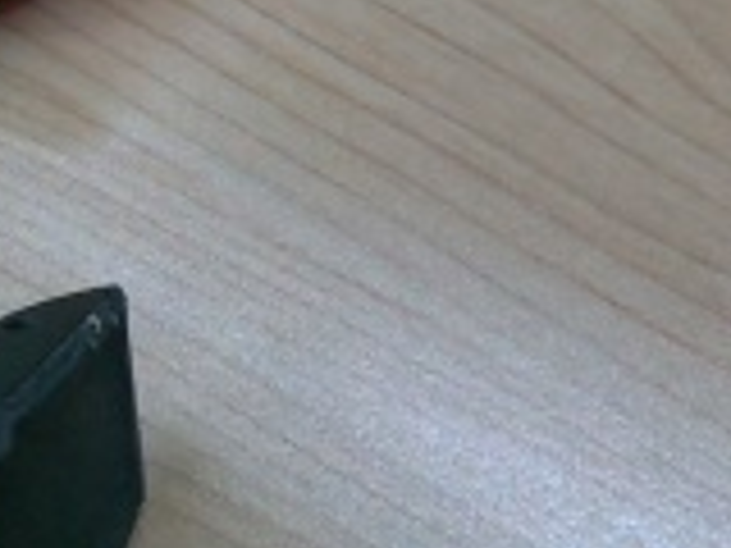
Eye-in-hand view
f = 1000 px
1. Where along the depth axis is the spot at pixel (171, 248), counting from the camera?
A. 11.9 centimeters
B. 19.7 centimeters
A
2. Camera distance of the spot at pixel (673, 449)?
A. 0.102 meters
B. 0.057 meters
A
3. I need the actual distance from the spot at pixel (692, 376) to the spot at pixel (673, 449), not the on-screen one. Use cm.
0.9 centimeters
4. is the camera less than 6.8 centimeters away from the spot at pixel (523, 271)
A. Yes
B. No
B
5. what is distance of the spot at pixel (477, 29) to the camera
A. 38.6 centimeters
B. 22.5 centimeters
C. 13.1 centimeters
C
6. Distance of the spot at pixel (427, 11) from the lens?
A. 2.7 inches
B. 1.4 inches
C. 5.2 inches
C
